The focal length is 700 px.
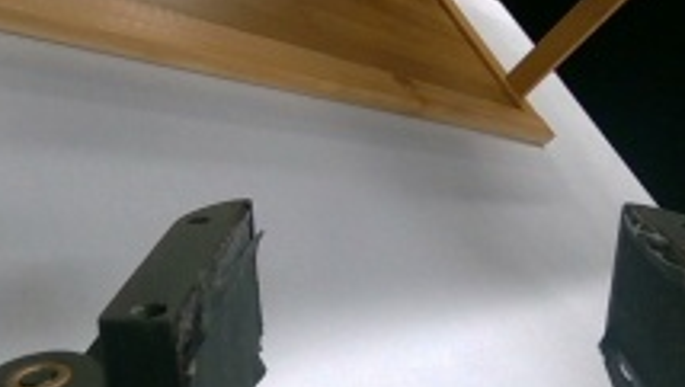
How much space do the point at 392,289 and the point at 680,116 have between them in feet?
3.675

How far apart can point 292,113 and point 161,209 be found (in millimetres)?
98

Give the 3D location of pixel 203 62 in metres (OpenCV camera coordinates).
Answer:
(-0.050, -0.047, 0.264)

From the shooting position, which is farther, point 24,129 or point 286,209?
point 286,209

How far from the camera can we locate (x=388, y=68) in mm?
379

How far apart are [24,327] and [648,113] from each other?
4.127 ft

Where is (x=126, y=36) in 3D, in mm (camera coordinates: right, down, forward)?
(-70, -51, 240)

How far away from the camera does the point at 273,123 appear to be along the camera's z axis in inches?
10.91

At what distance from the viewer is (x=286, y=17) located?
339mm

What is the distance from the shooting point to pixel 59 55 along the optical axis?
8.84 inches

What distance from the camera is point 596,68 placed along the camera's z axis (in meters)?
1.302

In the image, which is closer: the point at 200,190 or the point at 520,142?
the point at 200,190

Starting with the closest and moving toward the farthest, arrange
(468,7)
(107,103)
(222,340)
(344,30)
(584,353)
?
(222,340), (107,103), (584,353), (344,30), (468,7)

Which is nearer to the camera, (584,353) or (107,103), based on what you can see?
(107,103)

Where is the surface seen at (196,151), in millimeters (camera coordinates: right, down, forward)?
(-47, -13, 236)

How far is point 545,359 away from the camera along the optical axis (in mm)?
289

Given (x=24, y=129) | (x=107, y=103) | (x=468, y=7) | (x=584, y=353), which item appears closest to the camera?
(x=24, y=129)

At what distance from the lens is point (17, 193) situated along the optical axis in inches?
7.07

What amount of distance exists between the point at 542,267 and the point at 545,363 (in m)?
0.072

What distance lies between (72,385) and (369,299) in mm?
177

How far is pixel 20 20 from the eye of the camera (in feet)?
0.712

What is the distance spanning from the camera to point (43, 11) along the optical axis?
0.728 ft

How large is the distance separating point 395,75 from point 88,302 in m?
0.227
